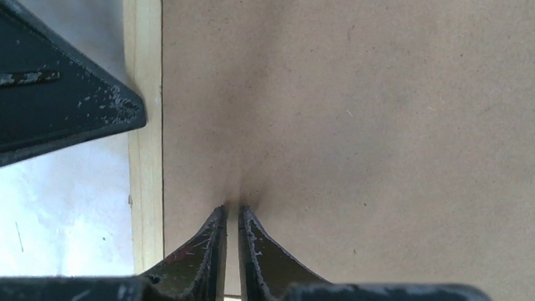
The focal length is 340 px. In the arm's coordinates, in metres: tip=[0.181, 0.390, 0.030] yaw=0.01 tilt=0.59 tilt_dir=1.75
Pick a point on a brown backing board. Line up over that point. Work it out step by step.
Brown backing board: pixel (369, 92)
Spot straight below the gripper: (234, 206)
Offset right in the picture ≈ 0.055 m
Offset up in the picture ≈ 0.052 m
Picture right, in the arm's axes = (cos(yaw), sin(yaw)) = (cos(0.01), sin(0.01)) = (1.000, 0.010)
Picture up, in the arm's axes = (-sin(yaw), cos(yaw)) = (-0.010, 1.000)
Move = offset right × picture right + offset up × picture up = 0.055 × (1.000, 0.010) + 0.052 × (-0.010, 1.000) = (0.054, 0.053) m
New position = tip + move = (0.181, 0.390) + (0.054, 0.053) = (0.235, 0.443) m
Length of the move = √(0.054² + 0.053²) = 0.076 m
Lined up to begin with (within 0.02 m)? 0.076 ≥ 0.02, so no
